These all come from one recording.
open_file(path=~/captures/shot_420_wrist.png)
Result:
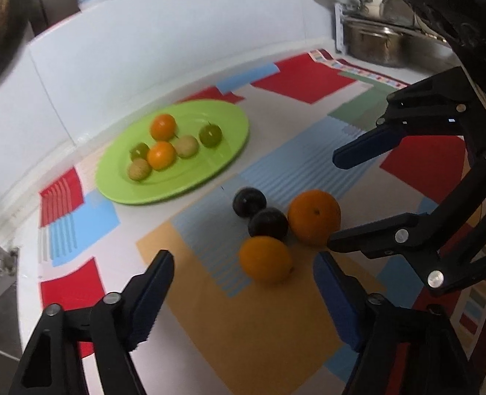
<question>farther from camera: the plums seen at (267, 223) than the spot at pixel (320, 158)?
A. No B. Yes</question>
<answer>A</answer>
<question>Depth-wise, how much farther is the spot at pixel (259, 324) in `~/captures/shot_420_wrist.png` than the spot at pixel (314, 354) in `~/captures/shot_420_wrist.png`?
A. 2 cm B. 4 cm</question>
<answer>A</answer>
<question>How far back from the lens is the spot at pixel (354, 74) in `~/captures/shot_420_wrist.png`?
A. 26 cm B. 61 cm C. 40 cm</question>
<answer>C</answer>
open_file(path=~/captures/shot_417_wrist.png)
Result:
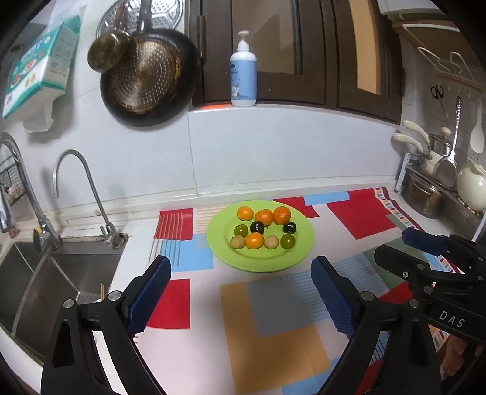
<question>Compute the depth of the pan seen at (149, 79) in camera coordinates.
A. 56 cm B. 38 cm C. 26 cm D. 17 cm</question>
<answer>C</answer>
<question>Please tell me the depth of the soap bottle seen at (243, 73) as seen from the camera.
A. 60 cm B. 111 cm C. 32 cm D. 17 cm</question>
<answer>C</answer>
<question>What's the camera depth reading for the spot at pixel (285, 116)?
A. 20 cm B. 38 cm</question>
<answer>B</answer>
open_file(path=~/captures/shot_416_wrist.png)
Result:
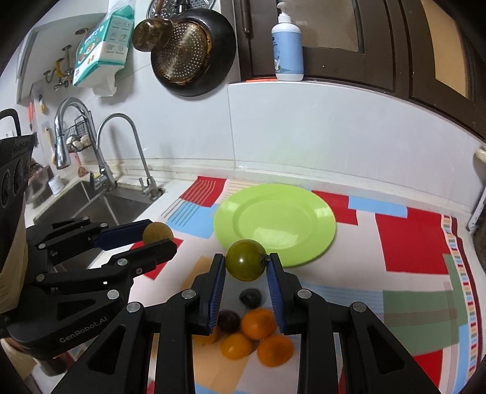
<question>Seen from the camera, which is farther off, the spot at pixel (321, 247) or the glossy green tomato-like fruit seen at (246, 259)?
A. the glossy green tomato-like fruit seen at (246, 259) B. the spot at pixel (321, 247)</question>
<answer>B</answer>
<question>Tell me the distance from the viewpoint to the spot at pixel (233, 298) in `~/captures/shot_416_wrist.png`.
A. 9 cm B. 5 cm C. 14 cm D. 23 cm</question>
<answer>D</answer>
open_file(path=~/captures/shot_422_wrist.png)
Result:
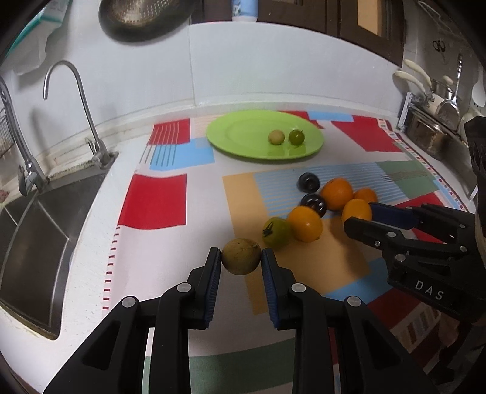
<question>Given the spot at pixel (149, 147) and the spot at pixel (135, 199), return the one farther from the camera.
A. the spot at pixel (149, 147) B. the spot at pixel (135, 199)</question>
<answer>A</answer>
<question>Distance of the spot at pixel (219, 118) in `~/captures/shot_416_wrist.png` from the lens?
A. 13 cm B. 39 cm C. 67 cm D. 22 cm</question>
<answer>B</answer>
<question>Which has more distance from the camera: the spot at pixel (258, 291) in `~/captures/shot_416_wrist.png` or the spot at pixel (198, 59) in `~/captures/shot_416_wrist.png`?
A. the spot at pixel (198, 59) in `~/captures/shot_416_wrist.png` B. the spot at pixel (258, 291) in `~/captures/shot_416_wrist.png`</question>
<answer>A</answer>
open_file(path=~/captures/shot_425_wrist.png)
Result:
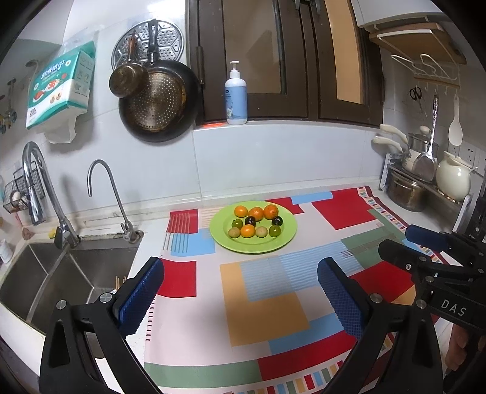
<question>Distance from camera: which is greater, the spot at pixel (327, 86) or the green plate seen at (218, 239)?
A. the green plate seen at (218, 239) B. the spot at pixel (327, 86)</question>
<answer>B</answer>
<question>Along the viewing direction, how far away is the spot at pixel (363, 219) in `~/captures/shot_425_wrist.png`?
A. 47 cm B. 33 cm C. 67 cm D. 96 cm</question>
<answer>A</answer>
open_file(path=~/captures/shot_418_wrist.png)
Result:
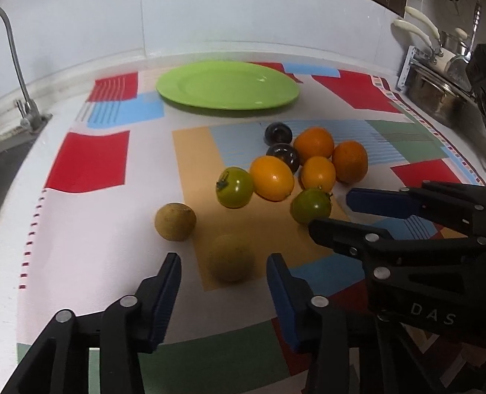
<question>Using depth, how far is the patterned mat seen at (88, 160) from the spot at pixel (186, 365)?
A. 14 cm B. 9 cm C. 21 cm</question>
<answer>C</answer>
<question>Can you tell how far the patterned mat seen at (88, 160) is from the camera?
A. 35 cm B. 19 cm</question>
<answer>B</answer>
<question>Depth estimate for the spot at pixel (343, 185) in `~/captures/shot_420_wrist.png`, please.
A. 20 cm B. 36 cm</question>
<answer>A</answer>
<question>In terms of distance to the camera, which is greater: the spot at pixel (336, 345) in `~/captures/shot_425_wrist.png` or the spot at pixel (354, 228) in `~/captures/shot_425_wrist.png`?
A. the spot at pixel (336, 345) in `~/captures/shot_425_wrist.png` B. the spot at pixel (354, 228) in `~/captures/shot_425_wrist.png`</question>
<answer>B</answer>
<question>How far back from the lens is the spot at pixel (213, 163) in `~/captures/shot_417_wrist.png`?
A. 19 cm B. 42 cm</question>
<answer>B</answer>
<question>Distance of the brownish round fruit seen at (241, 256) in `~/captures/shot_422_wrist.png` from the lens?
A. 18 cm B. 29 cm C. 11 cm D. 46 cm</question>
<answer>C</answer>
